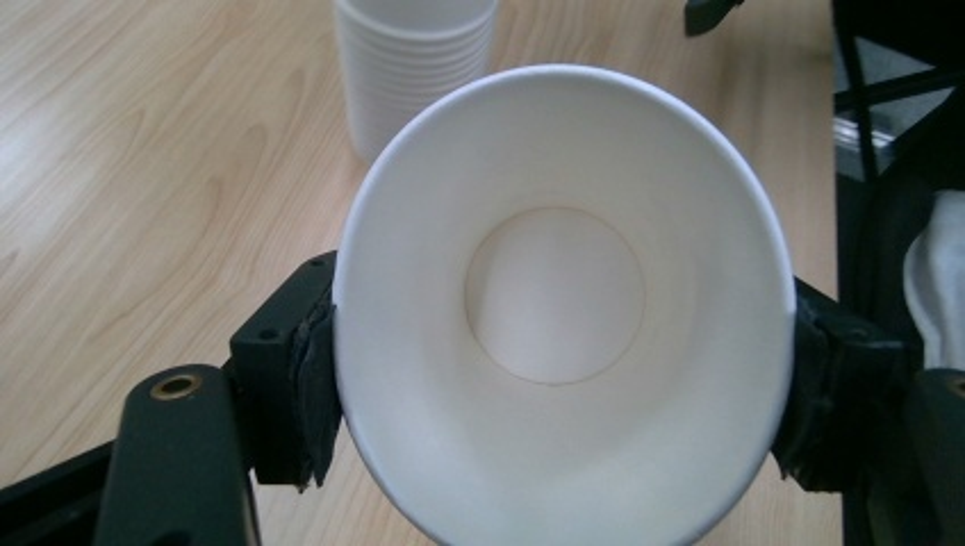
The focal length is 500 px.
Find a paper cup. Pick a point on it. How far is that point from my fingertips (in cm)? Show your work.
Where the fingertips would meet: pixel (524, 306), depth ≈ 11.4 cm
Paper cup: pixel (563, 303), depth ≈ 12.3 cm
Ahead = object depth − fingertip depth = 12.3 − 11.4 = 0.9 cm
Right of the fingertips ≈ 1.1 cm
Down from the fingertips ≈ 0.0 cm
Distance = √(ahead² + right² + down²) = √(0.9² + 1.1² + 0.0²) = 1.4 cm
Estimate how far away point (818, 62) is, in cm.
38.2
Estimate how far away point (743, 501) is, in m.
0.23
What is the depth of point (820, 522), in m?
0.23
